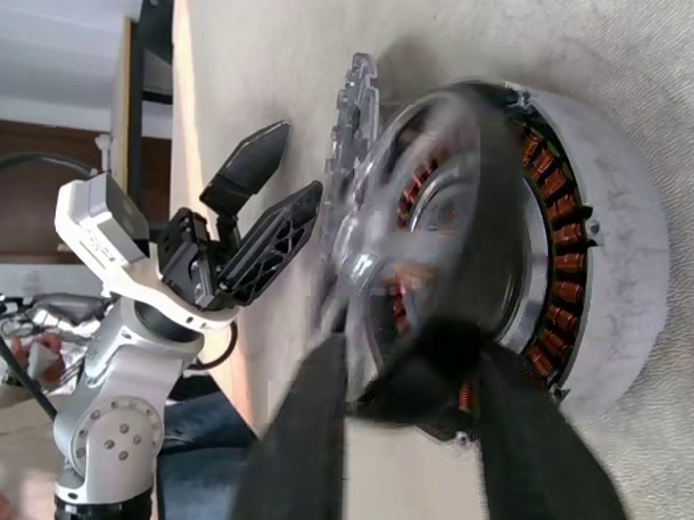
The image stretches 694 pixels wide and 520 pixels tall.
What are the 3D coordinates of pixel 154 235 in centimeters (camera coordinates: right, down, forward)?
(-11.0, -1.4, 30.0)

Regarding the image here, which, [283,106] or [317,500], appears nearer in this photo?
[317,500]

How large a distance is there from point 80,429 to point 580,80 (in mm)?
299

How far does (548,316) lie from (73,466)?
289 millimetres

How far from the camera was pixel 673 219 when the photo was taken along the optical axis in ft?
0.409

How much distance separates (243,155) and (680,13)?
0.254m

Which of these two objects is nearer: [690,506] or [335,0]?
[690,506]

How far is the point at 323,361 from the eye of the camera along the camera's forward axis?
0.083 metres

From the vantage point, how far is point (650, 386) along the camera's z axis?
0.127 meters

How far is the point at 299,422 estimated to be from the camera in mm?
72

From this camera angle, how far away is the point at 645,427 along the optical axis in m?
0.128

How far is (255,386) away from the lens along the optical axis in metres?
0.403

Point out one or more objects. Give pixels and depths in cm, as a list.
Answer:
- silver housing [619,263]: 11.1 cm

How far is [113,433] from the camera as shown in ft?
0.990

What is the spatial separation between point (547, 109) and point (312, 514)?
10.2 cm

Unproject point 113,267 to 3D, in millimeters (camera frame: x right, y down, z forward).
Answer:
(-120, 4, 268)

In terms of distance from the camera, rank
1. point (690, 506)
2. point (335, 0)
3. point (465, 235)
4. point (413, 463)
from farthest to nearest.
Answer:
point (335, 0)
point (413, 463)
point (690, 506)
point (465, 235)

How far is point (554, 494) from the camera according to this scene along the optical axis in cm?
6.3
